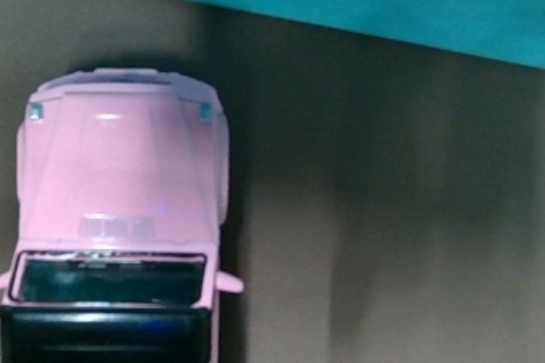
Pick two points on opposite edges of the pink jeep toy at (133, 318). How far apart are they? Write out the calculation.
Actual size ~ 4.6 cm
Edge pixels: (2, 318), (216, 318)
Apparent size = 216 - 2 = 214 px
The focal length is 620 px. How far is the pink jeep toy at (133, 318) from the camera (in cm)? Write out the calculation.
Depth = focal length * actual size / apparent size = 620 * 4.6 / 214 = 13.3 cm
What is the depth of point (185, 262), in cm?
14.2
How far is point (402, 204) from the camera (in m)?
0.173
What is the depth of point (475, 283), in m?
0.173
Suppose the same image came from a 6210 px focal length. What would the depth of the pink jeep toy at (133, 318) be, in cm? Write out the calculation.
Depth = focal length * actual size / apparent size = 6210 * 4.6 / 214 = 133.5 cm
